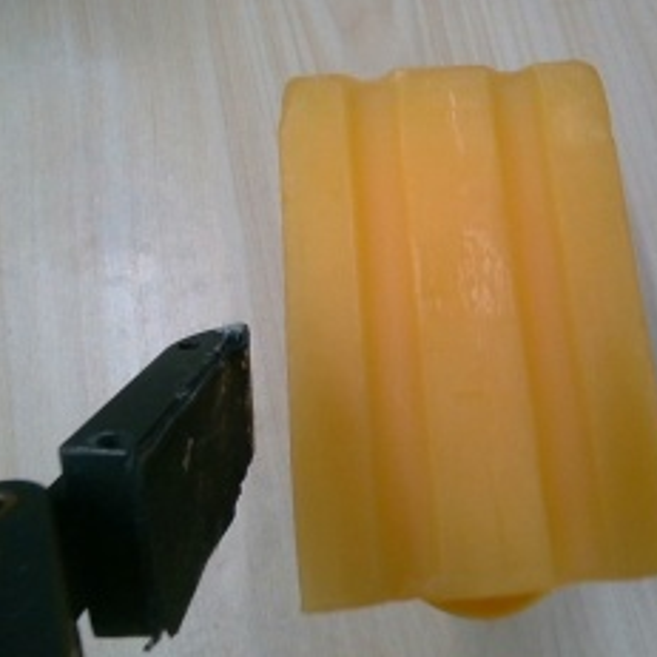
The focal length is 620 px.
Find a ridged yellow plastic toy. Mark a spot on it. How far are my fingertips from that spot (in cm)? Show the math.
Where the fingertips would meet: pixel (463, 351), depth ~ 11.2 cm
Ridged yellow plastic toy: pixel (473, 328), depth ~ 11.9 cm
Forward = object depth - fingertip depth = 11.9 - 11.2 = 0.7 cm
Right of the fingertips ~ 0.3 cm
Down from the fingertips ~ -0.4 cm
Distance = sqrt(forward**2 + right**2 + down**2) = sqrt(0.7**2 + 0.3**2 + (-0.4)**2) = 0.9 cm
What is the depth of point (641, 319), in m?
0.123
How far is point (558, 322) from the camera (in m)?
0.120
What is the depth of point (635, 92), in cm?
23.1
